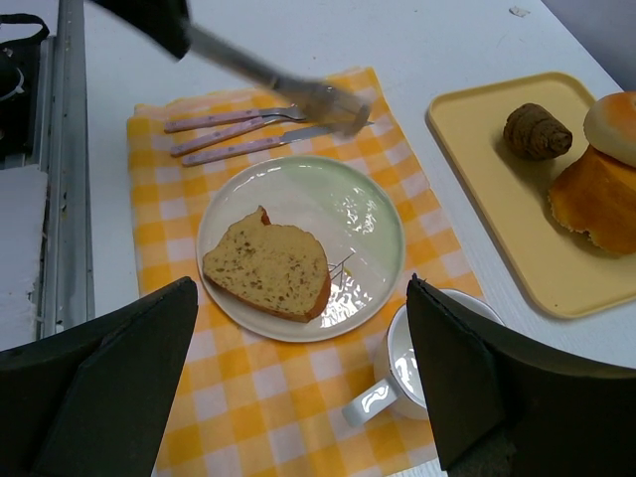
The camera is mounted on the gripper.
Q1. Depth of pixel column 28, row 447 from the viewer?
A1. I'd say 2.6 inches.

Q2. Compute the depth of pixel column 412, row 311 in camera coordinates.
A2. Pixel column 412, row 311 sits about 5.6 inches away.

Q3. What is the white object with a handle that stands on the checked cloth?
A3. It is a white mug.

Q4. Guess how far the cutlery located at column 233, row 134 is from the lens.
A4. 18.3 inches, roughly.

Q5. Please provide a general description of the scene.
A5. A table is set with a yellow and white checked cloth holding a plate with a slice of bread, a white mug and cutlery with pink handles. A yellow tray with bread-like items lies to the right. Dark gripper fingers appear at the lower edge, and a blurred metallic utensil extends across the top.

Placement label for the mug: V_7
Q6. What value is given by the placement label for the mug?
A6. The placement label for the mug gives the value V_7.

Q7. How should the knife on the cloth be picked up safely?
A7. Grasp it by its handle.

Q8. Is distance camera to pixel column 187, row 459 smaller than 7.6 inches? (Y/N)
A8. N

